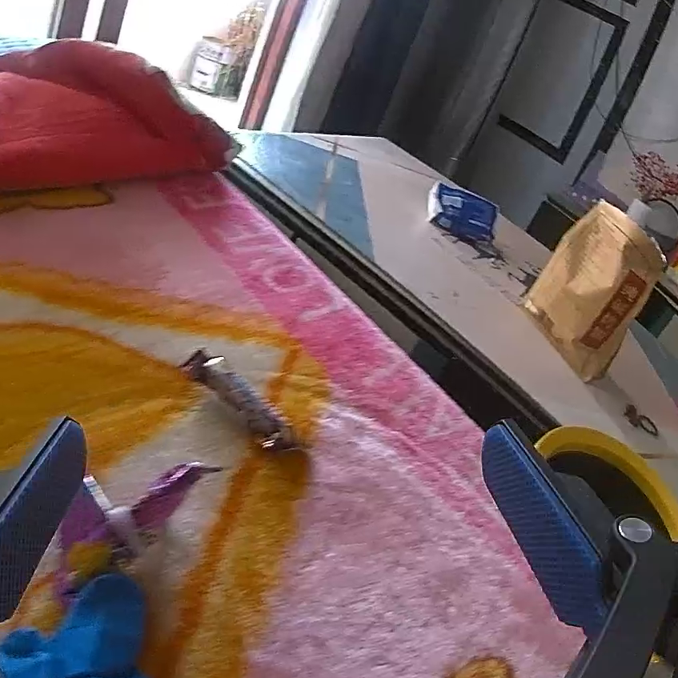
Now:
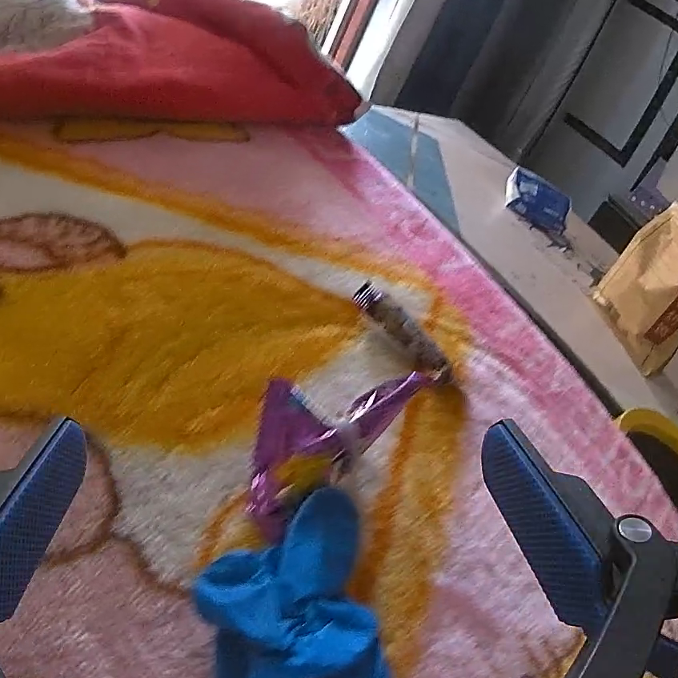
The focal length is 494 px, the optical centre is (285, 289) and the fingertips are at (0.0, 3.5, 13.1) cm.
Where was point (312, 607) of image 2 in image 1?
out of view
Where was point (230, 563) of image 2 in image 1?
[19, 638]
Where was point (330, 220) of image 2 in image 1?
[180, 280]
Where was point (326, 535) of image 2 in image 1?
[108, 618]
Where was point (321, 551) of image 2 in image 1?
[100, 633]
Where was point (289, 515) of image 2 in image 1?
[74, 598]
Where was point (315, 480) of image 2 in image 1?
[99, 566]
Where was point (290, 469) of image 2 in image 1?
[78, 554]
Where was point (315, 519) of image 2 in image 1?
[96, 602]
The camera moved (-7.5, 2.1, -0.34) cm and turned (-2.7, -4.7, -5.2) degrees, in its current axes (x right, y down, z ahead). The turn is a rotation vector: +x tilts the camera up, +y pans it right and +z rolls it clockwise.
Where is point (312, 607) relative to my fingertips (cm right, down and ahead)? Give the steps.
Same point in image 1: out of view, so can't triangulate
Depth by eye ≈ 12.6 cm
Right of the camera ≈ 0.8 cm
Down from the camera ≈ 9.6 cm
Offset = (right, down, depth) − fingertips = (0.8, 9.6, 12.6) − (0.0, 3.5, 13.1) = (0.8, 6.1, -0.5) cm
If I closed now, would that point be between the fingertips? no
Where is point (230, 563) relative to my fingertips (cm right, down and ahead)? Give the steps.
Same point in image 1: (19, 638)
Lens distortion: too large to triangulate
Depth by eye ≈ 13.6 cm
Right of the camera ≈ -1.7 cm
Down from the camera ≈ 8.6 cm
Offset = (right, down, depth) − fingertips = (-1.7, 8.6, 13.6) − (0.0, 3.5, 13.1) = (-1.7, 5.1, 0.5) cm
If I closed now, would that point be between the fingertips? no
